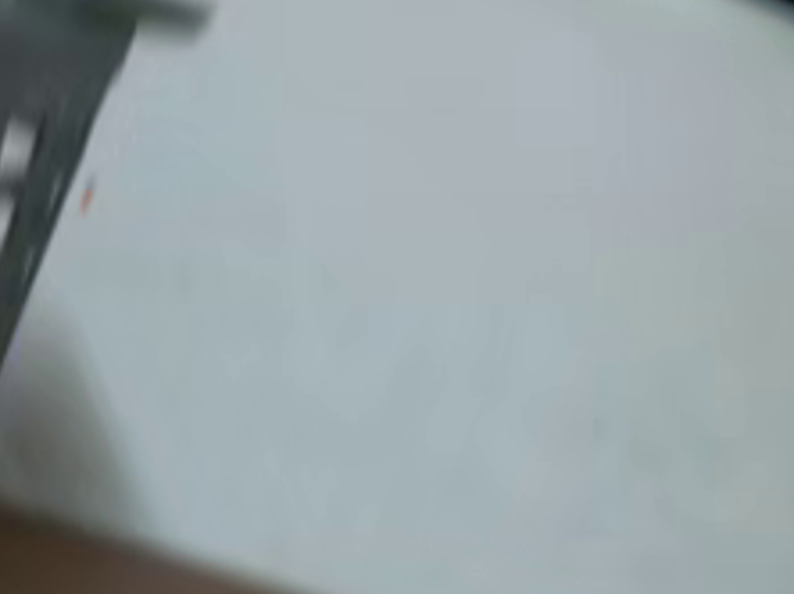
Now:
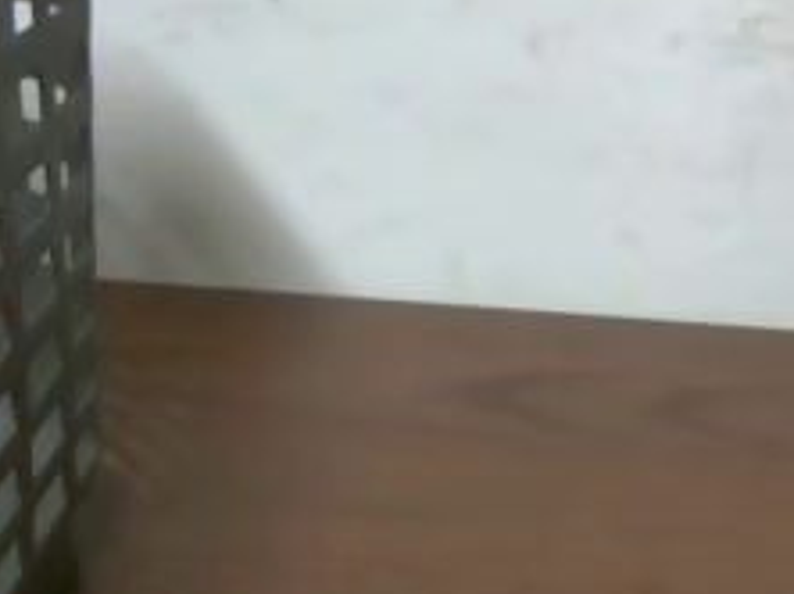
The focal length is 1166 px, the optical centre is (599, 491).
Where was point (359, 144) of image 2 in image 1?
[218, 418]
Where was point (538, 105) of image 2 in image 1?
[393, 430]
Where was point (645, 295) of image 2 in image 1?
out of view
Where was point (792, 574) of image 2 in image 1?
out of view
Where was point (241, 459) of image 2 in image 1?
out of view
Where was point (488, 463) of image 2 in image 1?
out of view
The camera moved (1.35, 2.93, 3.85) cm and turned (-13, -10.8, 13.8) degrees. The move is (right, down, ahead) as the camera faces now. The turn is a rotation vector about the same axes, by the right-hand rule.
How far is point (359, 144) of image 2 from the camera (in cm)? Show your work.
Match in image 1: (218, 418)
Lens distortion: small
Corrected for the turn = (218, 418) rotated by (13, 10.8, -13.8) degrees = (403, 223)
Parallax in y = 223 − 144 = 79 px
Pixels from centre = 223 − 491 = -268 px
Depth = (focal length × move down − pixels from centre × move ahead) / parallax = (1166 × 2.93 − (-268) × 3.85) / 79 = (3416.38 − (-1031.8)) / 79 = 4448.18 / 79 = 56.3 cm
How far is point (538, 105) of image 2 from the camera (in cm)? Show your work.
Match in image 1: (393, 430)
Lens distortion: small
Corrected for the turn = (393, 430) rotated by (13, 10.8, -13.8) degrees = (569, 188)
Parallax in y = 188 − 105 = 83 px
Pixels from centre = 188 − 491 = -303 px
Depth = (focal length × move down − pixels from centre × move ahead) / parallax = (1166 × 2.93 − (-303) × 3.85) / 83 = (3416.38 − (-1166.55)) / 83 = 4582.93 / 83 = 55.2 cm
